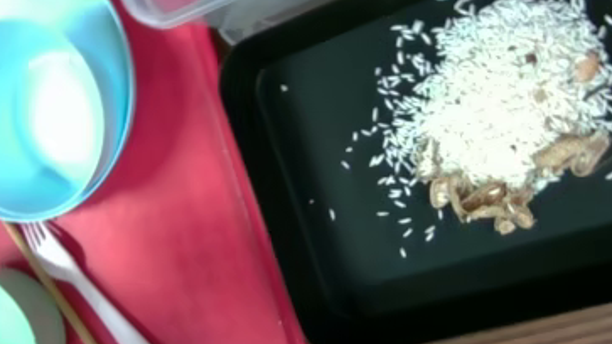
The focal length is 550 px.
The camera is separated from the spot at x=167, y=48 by 347 mm.
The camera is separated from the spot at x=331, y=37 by 324 mm.
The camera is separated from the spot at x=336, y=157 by 331 mm.
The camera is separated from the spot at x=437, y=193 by 317 mm.
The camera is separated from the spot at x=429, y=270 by 326 mm.
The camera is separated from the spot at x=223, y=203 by 350 mm.
